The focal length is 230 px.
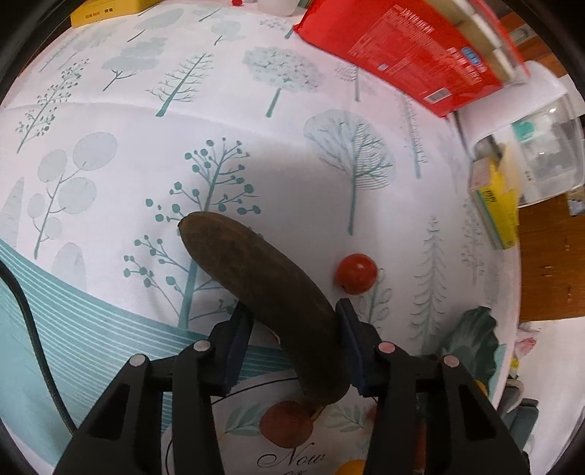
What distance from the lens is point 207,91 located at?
141mm

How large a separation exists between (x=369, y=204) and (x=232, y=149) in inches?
4.54

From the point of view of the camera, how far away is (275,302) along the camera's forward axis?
0.329ft

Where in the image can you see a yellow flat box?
(106, 11)

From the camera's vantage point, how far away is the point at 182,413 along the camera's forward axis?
0.046 meters

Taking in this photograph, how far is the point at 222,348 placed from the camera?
78 mm

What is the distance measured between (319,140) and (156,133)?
0.417ft

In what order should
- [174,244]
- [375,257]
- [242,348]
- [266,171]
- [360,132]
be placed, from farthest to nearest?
[360,132], [375,257], [266,171], [174,244], [242,348]

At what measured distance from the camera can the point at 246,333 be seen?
0.332 ft

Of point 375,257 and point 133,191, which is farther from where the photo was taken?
point 375,257

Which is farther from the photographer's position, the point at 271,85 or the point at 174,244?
the point at 271,85

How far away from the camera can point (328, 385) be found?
0.353ft

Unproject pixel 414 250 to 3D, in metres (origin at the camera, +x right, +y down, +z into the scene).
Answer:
(0.115, 0.002, 0.188)

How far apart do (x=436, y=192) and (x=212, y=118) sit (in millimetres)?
245

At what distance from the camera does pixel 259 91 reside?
6.21 inches

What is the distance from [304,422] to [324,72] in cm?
31.4

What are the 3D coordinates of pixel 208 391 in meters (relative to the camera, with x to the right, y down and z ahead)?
(-0.029, 0.051, 0.064)

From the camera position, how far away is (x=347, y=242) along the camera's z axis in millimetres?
161
